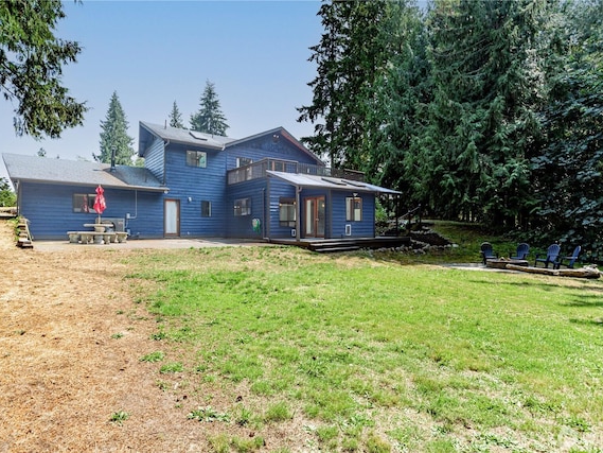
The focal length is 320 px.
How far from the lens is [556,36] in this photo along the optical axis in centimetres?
1506

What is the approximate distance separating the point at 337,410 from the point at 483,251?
10386mm

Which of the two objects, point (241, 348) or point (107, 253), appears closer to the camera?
point (241, 348)

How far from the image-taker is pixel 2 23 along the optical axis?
7492mm

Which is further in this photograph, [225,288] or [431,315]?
[225,288]

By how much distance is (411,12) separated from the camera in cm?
2221

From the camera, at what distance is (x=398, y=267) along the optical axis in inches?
399

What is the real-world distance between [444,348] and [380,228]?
58.6ft

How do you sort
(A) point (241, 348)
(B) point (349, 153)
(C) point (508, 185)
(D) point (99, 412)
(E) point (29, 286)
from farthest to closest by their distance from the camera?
(B) point (349, 153), (C) point (508, 185), (E) point (29, 286), (A) point (241, 348), (D) point (99, 412)

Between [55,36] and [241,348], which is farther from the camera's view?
[55,36]

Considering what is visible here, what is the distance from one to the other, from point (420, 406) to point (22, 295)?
6314 mm

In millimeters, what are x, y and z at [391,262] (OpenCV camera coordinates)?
(3259, 1297, 11393)

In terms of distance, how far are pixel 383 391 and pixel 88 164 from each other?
20002 millimetres

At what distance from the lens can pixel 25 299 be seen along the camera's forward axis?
17.6ft

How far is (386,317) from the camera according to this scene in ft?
15.9

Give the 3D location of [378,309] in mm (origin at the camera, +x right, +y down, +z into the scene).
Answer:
(1291, 1371, 5259)

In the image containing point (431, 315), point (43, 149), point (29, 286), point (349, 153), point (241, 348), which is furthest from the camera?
point (43, 149)

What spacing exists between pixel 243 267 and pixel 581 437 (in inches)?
293

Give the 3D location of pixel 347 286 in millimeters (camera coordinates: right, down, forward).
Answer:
(986, 1293, 6821)

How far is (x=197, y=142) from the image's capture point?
18.1 metres

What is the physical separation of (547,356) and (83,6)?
12164 millimetres

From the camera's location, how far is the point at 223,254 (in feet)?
34.6

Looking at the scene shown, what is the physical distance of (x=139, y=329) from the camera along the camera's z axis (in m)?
4.50
